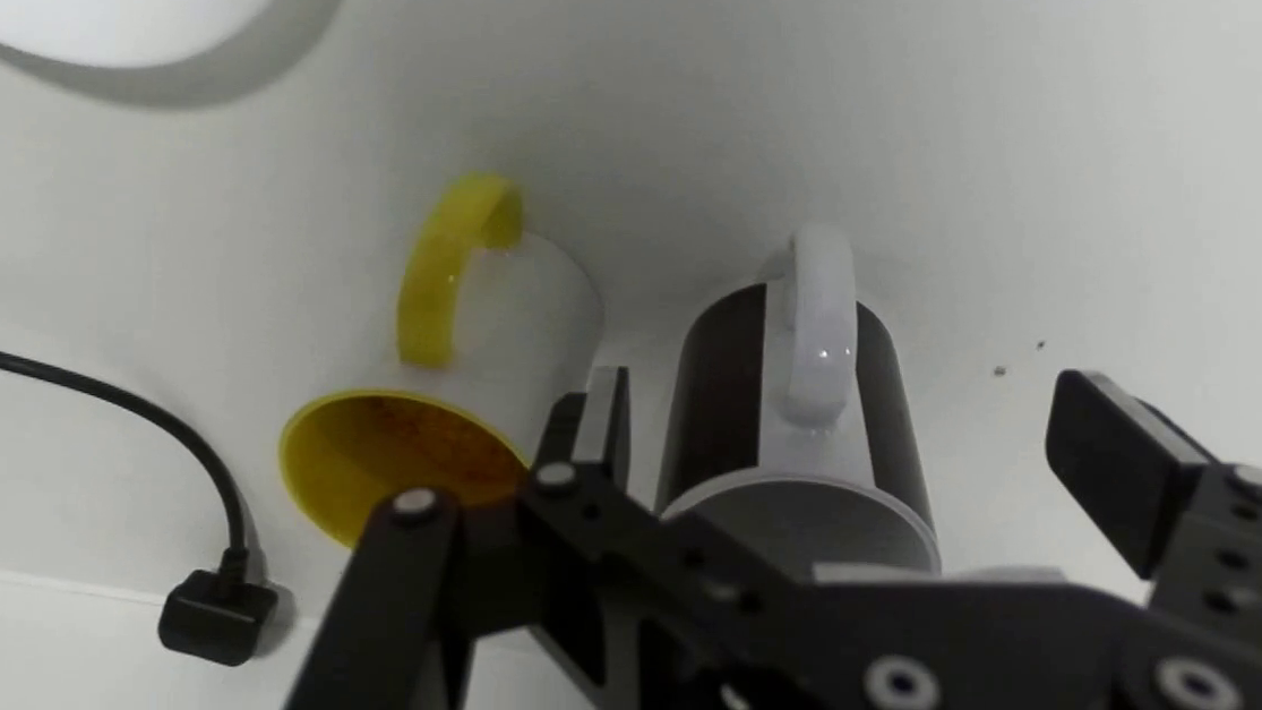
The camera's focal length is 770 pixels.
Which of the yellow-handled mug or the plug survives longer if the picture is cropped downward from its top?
the plug
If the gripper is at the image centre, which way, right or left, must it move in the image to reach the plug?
left
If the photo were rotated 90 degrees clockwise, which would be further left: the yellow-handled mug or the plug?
the plug
